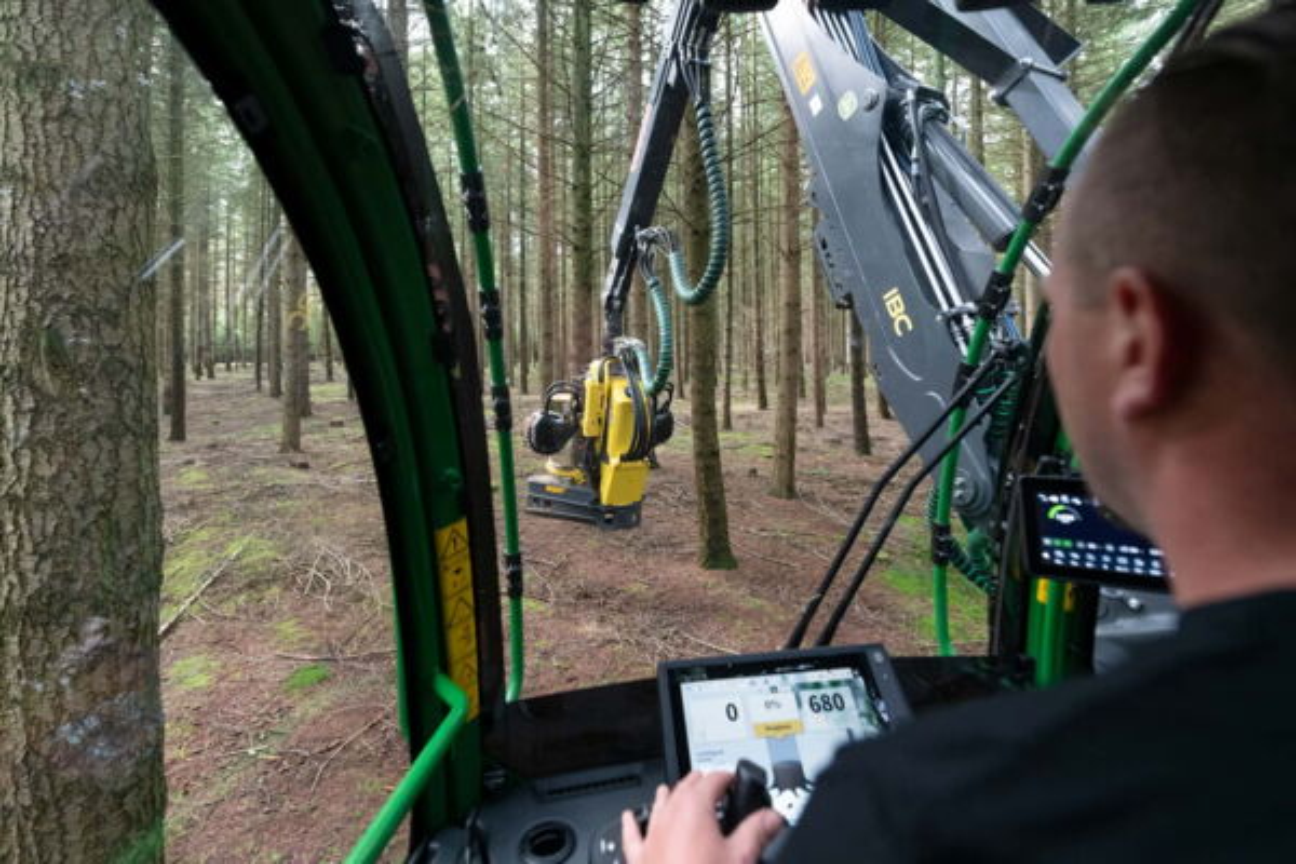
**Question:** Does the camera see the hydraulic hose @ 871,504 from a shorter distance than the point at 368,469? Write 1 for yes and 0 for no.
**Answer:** 0

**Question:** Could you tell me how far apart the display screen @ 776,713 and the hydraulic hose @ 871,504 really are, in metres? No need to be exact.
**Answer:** ~0.45 m.

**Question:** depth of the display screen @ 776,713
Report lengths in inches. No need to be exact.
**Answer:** ~41 in.

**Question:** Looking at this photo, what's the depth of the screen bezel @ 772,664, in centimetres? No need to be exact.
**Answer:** ~107 cm.

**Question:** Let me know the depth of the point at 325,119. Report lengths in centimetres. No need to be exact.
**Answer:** ~87 cm.

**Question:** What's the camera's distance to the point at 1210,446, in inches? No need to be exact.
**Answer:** ~19 in.

